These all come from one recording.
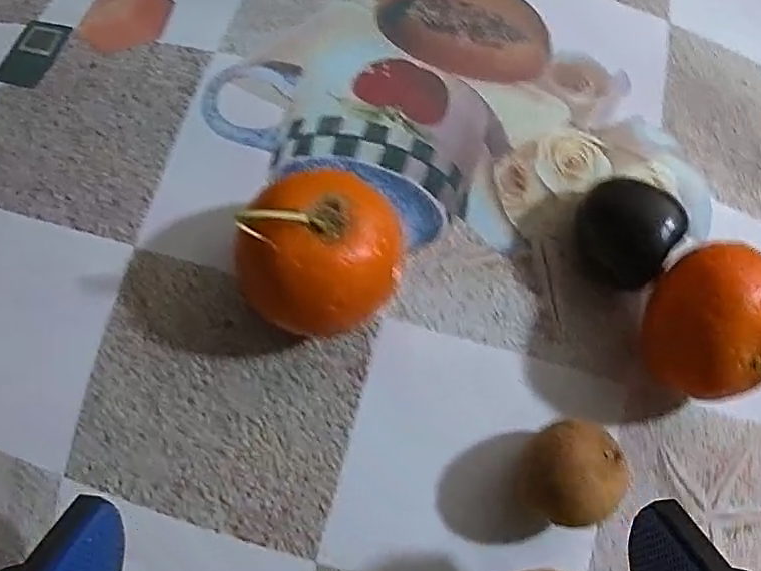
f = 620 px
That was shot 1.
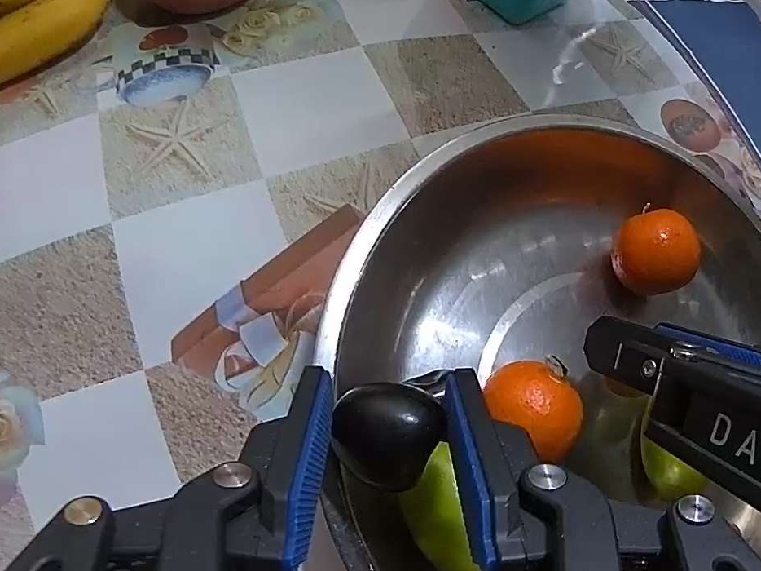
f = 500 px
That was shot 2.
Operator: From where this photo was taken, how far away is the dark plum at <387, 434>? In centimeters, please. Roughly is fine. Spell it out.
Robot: eleven centimetres
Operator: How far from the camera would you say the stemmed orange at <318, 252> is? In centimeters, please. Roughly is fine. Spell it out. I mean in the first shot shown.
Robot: twelve centimetres
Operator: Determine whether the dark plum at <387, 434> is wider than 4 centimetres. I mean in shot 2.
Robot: no
